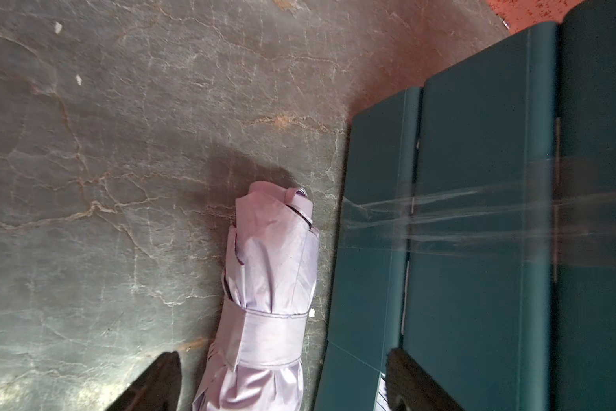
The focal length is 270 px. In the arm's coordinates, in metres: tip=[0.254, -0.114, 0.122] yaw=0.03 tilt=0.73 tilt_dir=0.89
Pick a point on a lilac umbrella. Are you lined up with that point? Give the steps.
Lilac umbrella: pixel (249, 395)
Where the gripper would land if lowered vertically: (203, 296)
Offset right in the picture: about 0.012 m
Offset up in the picture: about -0.040 m
Picture right, in the arm's axes = (cos(yaw), sin(yaw)) = (cos(0.03), sin(0.03)) = (1.000, 0.030)
Picture up, in the arm's axes = (-sin(yaw), cos(yaw)) = (-0.030, 1.000)
Move = offset right * picture right + offset up * picture up = 0.012 * (1.000, 0.030) + (-0.040) * (-0.030, 1.000) = (0.013, -0.040) m
Goal = tip + move = (0.254, -0.114) + (0.013, -0.040) = (0.267, -0.154) m
Distance to move = sqrt(0.013^2 + (-0.040)^2) = 0.042 m
Lined up (within 0.02 m)? 0.042 >= 0.02, so no
